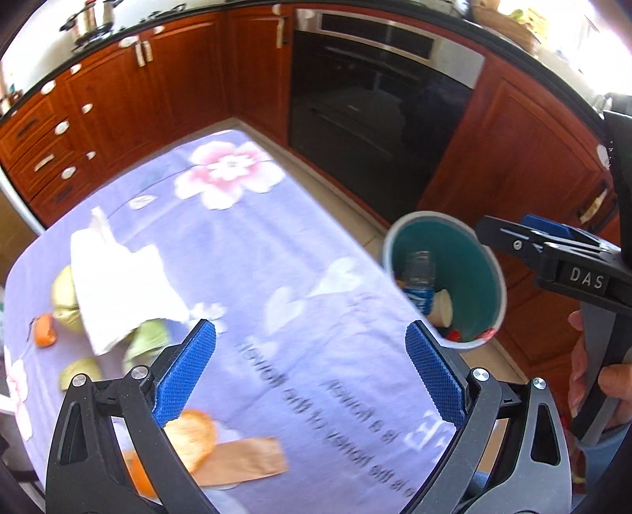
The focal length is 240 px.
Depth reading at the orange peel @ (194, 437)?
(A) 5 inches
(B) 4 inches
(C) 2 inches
A
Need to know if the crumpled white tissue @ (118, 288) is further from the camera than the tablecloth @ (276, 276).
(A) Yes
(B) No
B
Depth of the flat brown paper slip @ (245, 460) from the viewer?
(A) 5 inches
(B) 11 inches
A
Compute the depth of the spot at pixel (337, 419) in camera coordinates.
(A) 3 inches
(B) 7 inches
B
